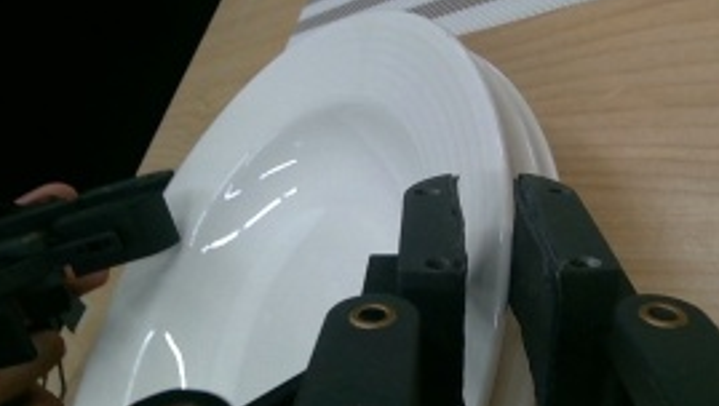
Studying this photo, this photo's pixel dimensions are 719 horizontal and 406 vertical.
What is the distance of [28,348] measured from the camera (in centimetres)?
24.2

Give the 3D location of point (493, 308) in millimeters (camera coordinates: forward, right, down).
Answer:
(91, 21, 17)

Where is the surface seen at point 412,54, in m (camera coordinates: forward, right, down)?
(0.165, 0.016, -0.043)

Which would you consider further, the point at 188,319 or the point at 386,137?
the point at 188,319

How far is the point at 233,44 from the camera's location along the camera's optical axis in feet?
1.51

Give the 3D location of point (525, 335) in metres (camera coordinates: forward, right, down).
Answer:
(0.085, 0.025, 0.020)

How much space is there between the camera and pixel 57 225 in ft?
0.78

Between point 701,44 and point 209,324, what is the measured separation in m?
0.20

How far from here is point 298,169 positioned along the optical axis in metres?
0.23

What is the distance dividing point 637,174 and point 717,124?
0.02 m

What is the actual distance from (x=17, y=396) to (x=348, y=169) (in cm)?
17.5

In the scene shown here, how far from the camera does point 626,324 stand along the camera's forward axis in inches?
2.59

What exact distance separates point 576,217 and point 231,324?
0.18 meters

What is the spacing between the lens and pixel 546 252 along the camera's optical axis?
3.03 inches

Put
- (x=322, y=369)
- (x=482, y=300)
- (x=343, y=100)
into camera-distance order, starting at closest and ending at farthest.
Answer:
(x=322, y=369)
(x=482, y=300)
(x=343, y=100)

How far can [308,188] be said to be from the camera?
8.98 inches

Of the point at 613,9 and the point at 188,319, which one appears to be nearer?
the point at 613,9

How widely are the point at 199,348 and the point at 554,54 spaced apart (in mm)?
175

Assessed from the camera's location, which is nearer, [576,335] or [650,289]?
[576,335]

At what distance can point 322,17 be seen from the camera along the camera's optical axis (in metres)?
0.35

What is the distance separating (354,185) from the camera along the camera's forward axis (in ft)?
0.69

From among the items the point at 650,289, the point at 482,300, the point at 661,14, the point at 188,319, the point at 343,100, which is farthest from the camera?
the point at 188,319
